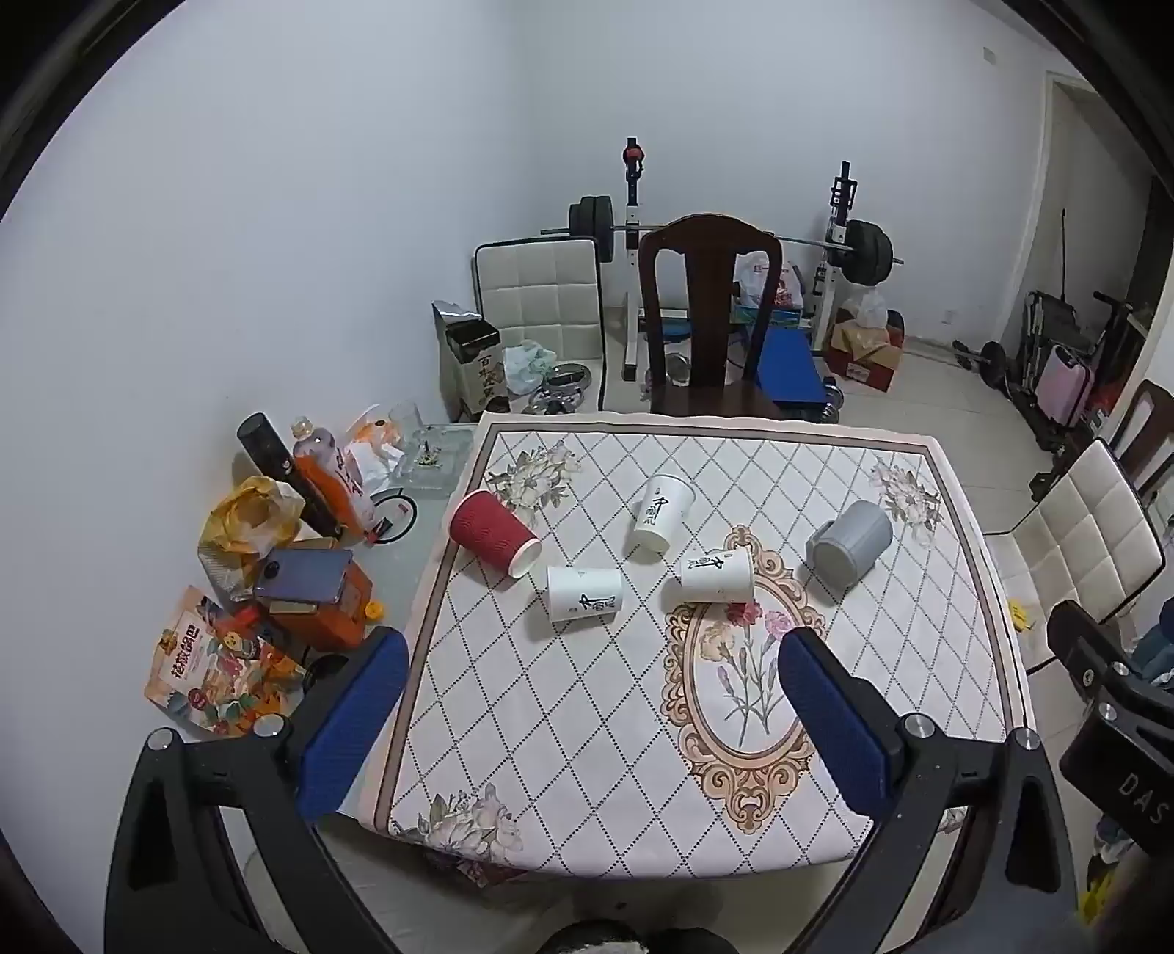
Prompt: Measure the white paper cup near (577, 594) for me, longest side.
Response: Roughly 9.0 centimetres.

Prompt: How wide does the hand have to open to take the red ribbed cup near (483, 525)?
Response: Best guess: 7.3 centimetres.

Prompt: How much is the width of the white paper cup near (577, 594)?
Response: Probably around 5.8 centimetres.

Prompt: Tell me the distance between the camera and the red ribbed cup near (483, 525).
Response: The depth is 58.0 centimetres.

Prompt: Give the 3D distance separating the white paper cup near (577, 594) and the bottle near (320, 459).
Response: I get 40.0 centimetres.

Prompt: Can you tell how far the white paper cup near (577, 594) is from the camera?
Response: Its depth is about 52.0 centimetres.

Prompt: The red ribbed cup near (483, 525) — real length?
Response: It measures roughly 12.7 centimetres.

